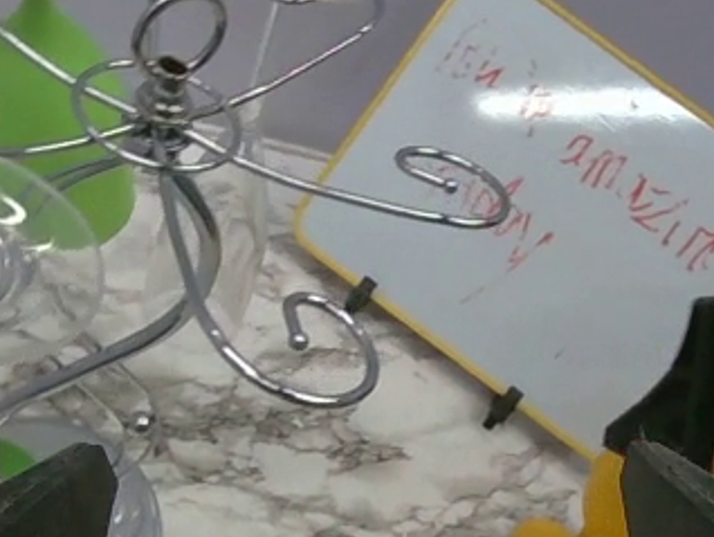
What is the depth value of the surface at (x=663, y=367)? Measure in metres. about 0.700 m
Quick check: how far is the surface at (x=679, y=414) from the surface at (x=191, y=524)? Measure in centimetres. about 31.1 cm
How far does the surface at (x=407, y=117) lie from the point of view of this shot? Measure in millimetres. about 735 mm
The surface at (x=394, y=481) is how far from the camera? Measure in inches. about 25.3 in
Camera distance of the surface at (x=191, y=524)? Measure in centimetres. about 55.9 cm
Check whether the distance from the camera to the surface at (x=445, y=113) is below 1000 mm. yes
